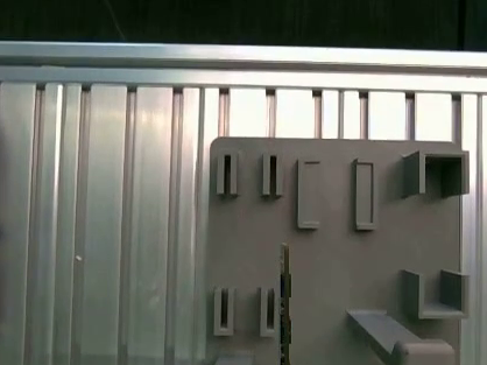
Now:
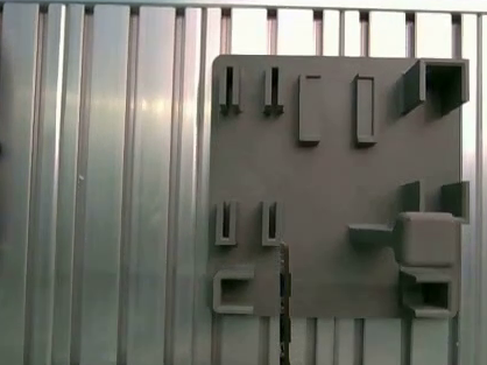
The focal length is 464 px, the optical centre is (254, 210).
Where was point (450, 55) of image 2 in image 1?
[450, 135]
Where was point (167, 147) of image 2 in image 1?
[165, 228]
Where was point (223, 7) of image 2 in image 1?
[221, 87]
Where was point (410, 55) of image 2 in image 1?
[410, 136]
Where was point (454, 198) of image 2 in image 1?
[454, 290]
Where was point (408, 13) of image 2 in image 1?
[408, 92]
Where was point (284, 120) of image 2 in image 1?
[283, 204]
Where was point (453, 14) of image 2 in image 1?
[453, 94]
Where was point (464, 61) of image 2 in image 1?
[464, 152]
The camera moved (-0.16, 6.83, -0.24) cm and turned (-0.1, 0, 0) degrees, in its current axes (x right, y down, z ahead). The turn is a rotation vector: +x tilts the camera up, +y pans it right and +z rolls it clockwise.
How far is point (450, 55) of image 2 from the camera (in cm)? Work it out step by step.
In image 1: (450, 135)
Lens distortion: small
Without the rotation = (450, 135) rotated by (0.1, 0, 0) degrees = (450, 134)
Shift in y = 134 − 55 = 79 px
Pixels from centre = 134 − 210 = -76 px
Depth = (focal length × move down − pixels from centre × move ahead) ÷ shift = (464 × 6.83 − (-76) × (-0.24)) ÷ 79 = (3169.12 − 18.24) ÷ 79 = 3150.88 ÷ 79 = 39.9 cm
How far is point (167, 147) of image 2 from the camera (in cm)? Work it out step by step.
In image 1: (165, 228)
Lens distortion: small
Without the rotation = (165, 228) rotated by (0.1, 0, 0) degrees = (165, 227)
Shift in y = 227 − 147 = 80 px
Pixels from centre = 227 − 210 = 17 px
Depth = (focal length × move down − pixels from centre × move ahead) ÷ shift = (464 × 6.83 − 17 × (-0.24)) ÷ 80 = (3169.12 − (-4.08)) ÷ 80 = 3173.2 ÷ 80 = 39.7 cm
